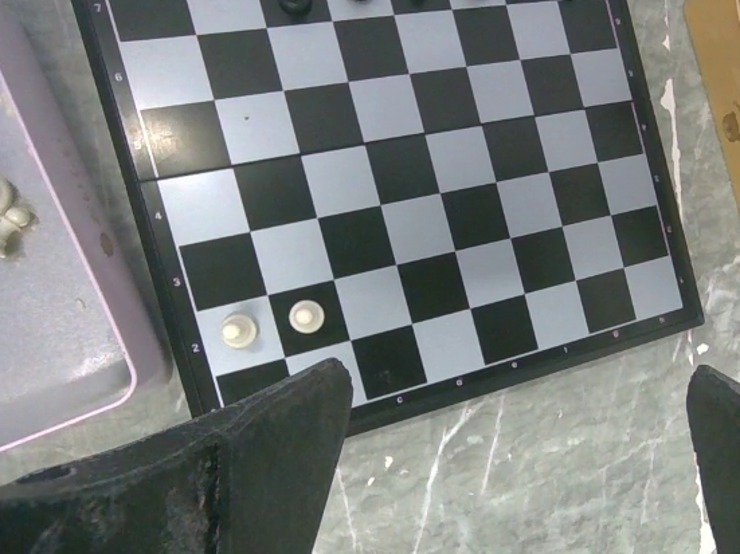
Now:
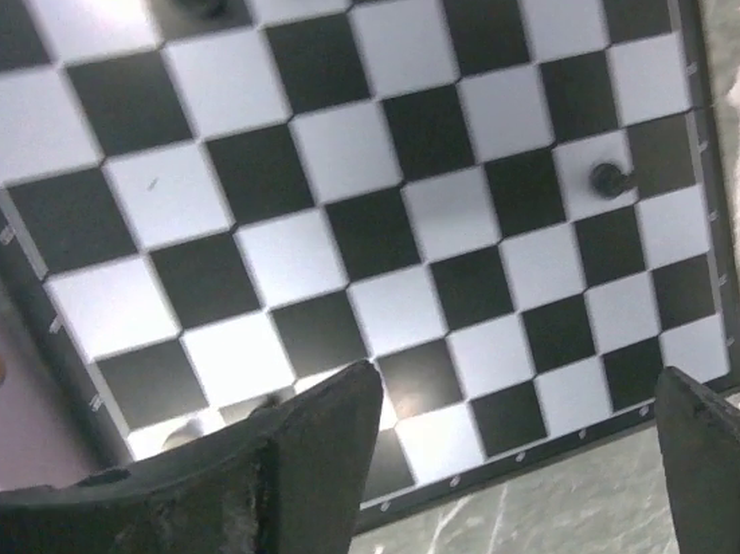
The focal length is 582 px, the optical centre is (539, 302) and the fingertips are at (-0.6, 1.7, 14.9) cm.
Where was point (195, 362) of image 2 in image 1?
[257, 255]
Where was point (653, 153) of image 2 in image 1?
[608, 128]
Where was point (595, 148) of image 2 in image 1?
[566, 120]
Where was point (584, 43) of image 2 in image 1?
[556, 50]
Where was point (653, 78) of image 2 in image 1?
[604, 76]
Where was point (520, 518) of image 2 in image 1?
[514, 440]
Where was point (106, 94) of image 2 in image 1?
[224, 55]
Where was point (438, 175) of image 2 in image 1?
[452, 129]
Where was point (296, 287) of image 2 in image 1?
[343, 203]
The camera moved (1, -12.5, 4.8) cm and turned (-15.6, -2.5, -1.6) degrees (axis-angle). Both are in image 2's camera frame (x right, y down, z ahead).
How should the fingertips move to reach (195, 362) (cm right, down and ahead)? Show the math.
In image 1: (257, 255)
Lens distortion: small
With the camera's turn undone = (257, 255) rotated by (15.6, 2.5, 1.6) degrees = (275, 82)
Parallax in y = 82 - 362 = -280 px
Pixels from centre = 82 - 302 = -220 px
Depth = (focal length * move down - pixels from centre * move ahead) / parallax = (582 * (-12.5) - (-220) * 4.8) / (-280) = (-7275 - (-1056)) / (-280) = -6219 / (-280) = 22.2 cm
Right of the camera: about -13.3 cm
Down from the camera: about 2.3 cm
Offset = (right, down, depth) - fingertips = (-13.3, 2.3, 22.2) - (-0.6, 1.7, 14.9) = (-12.7, 0.6, 7.3) cm
If I closed now, would that point be between the fingertips? no
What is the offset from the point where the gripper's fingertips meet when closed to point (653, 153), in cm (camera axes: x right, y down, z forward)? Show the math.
In image 1: (608, 128)
Lens distortion: small
With the camera's turn undone = (608, 128) rotated by (15.6, 2.5, 1.6) degrees = (653, -64)
Parallax in y = -64 - 153 = -217 px
Pixels from centre = -64 - 302 = -366 px
Depth = (focal length * move down - pixels from centre * move ahead) / parallax = (582 * (-12.5) - (-366) * 4.8) / (-217) = (-7275 - (-1756.8)) / (-217) = -5518.2 / (-217) = 25.4 cm
Right of the camera = (x - centre x) * depth / focal length = (653 - 539) * 25.4 / 582 = 5.0 cm
Down from the camera = (y - centre y) * depth / focal length = (153 - 302) * 25.4 / 582 = -6.5 cm
Offset = (right, down, depth) - fingertips = (5.0, -6.5, 25.4) - (-0.6, 1.7, 14.9) = (5.6, -8.2, 10.5) cm
If I closed now, would that point be between the fingertips? no
